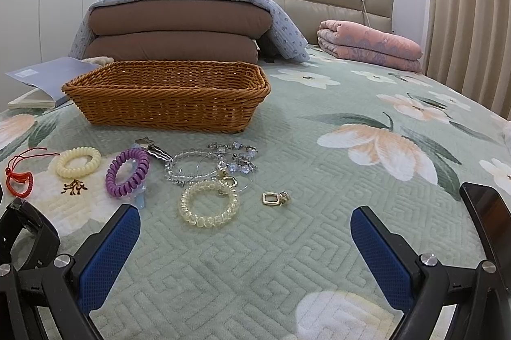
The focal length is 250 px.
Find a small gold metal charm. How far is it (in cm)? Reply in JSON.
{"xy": [275, 198], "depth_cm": 21.2}
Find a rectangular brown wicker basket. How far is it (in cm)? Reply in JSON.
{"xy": [167, 101], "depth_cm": 28.0}
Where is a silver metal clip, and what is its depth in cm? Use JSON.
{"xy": [155, 147], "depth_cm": 25.7}
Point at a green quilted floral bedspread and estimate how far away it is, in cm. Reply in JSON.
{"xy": [248, 271], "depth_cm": 14.4}
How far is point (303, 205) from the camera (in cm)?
20.6
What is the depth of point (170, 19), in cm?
70.4
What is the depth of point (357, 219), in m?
0.101
